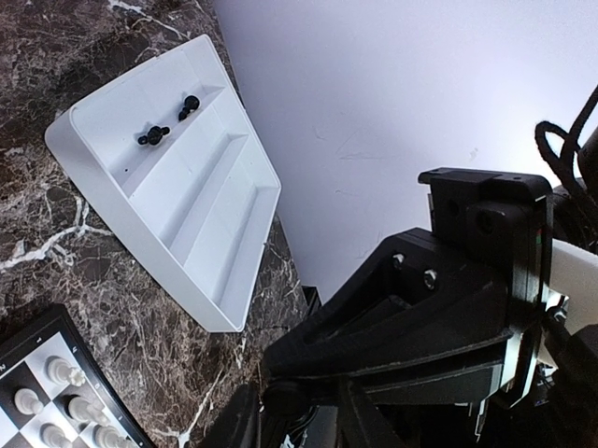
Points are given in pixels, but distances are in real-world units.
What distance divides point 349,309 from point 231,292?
275 mm

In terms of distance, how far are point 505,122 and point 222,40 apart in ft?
1.806

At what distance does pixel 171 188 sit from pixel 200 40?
0.204 m

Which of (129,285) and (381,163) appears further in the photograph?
(381,163)

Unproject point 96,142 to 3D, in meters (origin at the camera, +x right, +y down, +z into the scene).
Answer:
(-0.165, -0.070, 0.232)

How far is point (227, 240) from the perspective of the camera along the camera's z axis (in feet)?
1.348

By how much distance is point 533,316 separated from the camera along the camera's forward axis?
8.8 cm

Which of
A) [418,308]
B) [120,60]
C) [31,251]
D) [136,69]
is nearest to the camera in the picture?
[418,308]

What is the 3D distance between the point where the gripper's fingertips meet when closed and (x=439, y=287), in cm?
5.6

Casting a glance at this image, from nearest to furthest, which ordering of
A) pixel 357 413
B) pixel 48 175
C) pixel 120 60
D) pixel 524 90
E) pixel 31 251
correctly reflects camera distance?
pixel 357 413
pixel 31 251
pixel 48 175
pixel 120 60
pixel 524 90

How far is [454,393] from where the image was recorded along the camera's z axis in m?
0.092

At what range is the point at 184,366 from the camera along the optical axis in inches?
11.34

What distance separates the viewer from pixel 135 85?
0.930ft

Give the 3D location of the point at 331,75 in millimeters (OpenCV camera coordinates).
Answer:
(76, -284, 559)

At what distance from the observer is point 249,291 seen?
364 millimetres

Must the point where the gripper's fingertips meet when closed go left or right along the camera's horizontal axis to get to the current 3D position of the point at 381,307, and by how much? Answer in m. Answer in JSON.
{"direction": "right", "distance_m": 0.034}

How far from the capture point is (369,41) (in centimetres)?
51.8

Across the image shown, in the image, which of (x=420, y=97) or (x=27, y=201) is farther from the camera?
(x=420, y=97)

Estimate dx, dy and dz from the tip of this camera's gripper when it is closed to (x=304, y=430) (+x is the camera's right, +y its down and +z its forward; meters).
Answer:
(0.022, 0.320, 0.410)

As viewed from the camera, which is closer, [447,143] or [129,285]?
[129,285]

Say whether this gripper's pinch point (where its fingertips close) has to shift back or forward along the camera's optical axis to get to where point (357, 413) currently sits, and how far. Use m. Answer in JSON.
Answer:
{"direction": "back", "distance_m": 0.022}

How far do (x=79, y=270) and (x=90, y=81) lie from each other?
6.61 inches

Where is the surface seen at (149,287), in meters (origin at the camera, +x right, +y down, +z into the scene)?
(-0.129, 0.057, 0.272)

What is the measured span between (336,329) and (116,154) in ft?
0.802

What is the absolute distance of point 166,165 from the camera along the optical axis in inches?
12.50

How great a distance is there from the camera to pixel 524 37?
1.401 feet

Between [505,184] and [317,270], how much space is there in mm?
634
